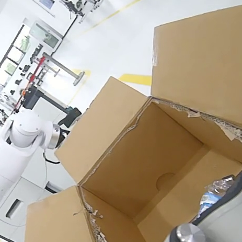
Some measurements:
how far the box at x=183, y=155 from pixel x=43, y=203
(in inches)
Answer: 11.9 inches
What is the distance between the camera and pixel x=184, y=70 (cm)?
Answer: 39.7 centimeters
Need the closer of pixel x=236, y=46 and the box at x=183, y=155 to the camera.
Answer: pixel x=236, y=46
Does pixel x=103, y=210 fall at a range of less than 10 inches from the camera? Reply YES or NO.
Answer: NO
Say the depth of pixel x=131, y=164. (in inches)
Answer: 21.4 inches
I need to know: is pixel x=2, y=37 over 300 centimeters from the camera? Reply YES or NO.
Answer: YES
